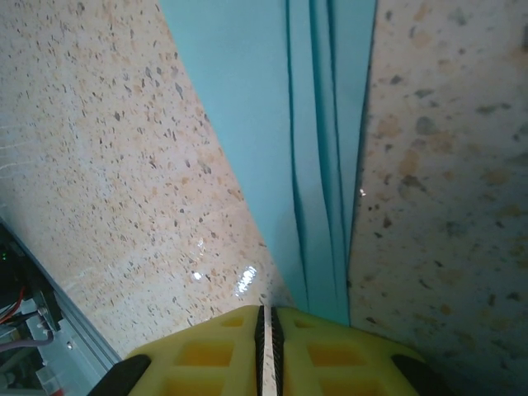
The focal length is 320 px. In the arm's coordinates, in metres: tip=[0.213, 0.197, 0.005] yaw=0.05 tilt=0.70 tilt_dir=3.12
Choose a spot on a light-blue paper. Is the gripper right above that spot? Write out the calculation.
Light-blue paper: at (277, 68)
Going straight down, the gripper lands at: (274, 317)
Gap right in the image ≈ 0.002 m
Gap up in the image ≈ 0.068 m
Image right, in the arm's axes = (cos(yaw), sin(yaw)) = (cos(0.05), sin(0.05)) = (0.999, 0.050)
Image up, in the arm's axes = (-sin(yaw), cos(yaw)) = (-0.050, 0.999)
Move = gap right * image right + gap up * image up = 0.002 * (0.999, 0.050) + 0.068 * (-0.050, 0.999) = (-0.001, 0.068) m
New position = tip + move = (0.213, 0.197) + (-0.001, 0.068) = (0.212, 0.265) m
Distance to move = sqrt((-0.001)^2 + 0.068^2) = 0.068 m
Lined up (within 0.02 m)? 0.068 >= 0.02, so no
